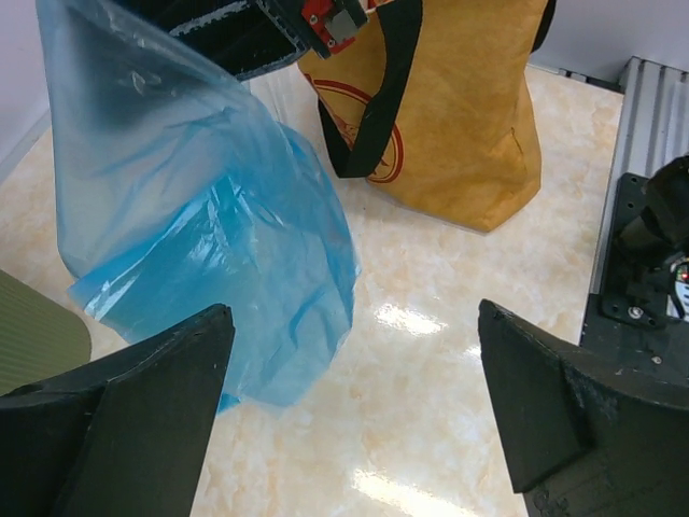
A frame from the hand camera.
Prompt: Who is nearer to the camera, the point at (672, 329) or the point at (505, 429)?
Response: point at (505, 429)

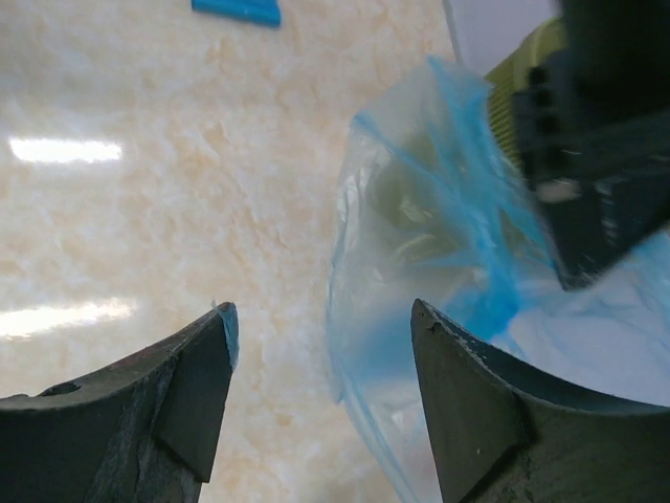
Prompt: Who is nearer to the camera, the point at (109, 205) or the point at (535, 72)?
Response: point at (535, 72)

